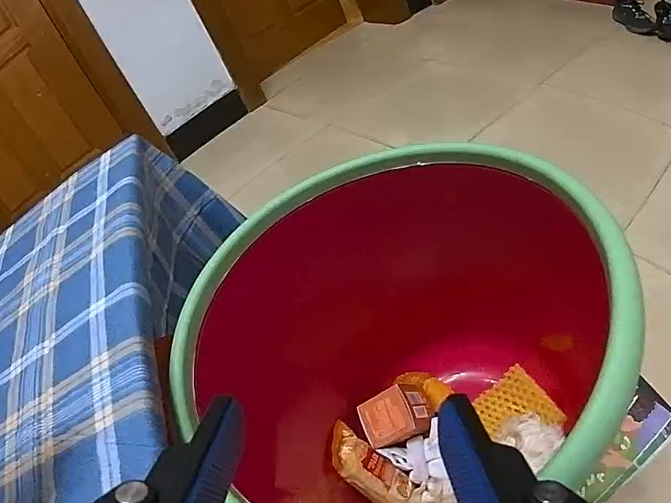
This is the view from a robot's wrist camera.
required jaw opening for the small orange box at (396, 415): 0.062 m
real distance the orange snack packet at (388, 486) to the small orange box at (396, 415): 0.063 m
